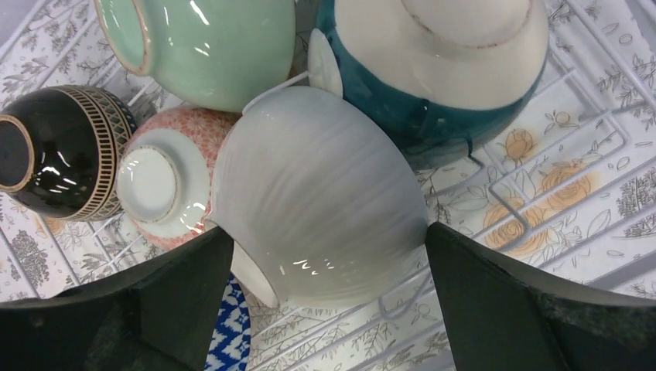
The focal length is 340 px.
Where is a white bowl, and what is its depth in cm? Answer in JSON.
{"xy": [317, 196], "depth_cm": 12.4}
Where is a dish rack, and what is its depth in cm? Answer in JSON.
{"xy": [312, 348], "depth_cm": 27.0}
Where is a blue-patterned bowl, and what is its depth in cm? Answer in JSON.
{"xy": [228, 353], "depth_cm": 21.9}
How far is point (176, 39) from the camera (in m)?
0.154
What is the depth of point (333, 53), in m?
0.137
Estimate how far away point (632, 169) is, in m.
0.204
